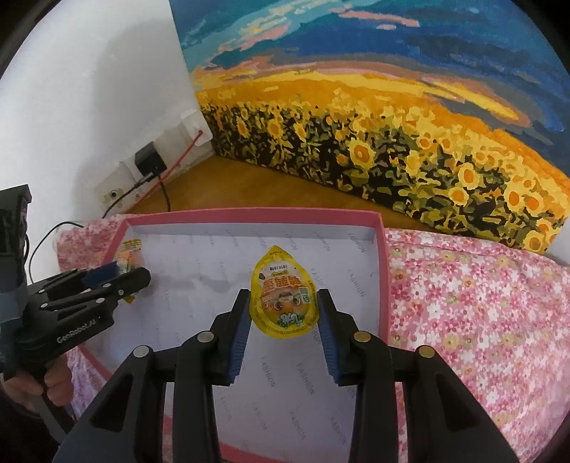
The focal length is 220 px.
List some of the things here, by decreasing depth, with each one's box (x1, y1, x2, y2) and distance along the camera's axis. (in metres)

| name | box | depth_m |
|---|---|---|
| white wall socket | [94, 109, 214, 215] | 0.316 |
| black power adapter | [135, 142, 167, 177] | 0.254 |

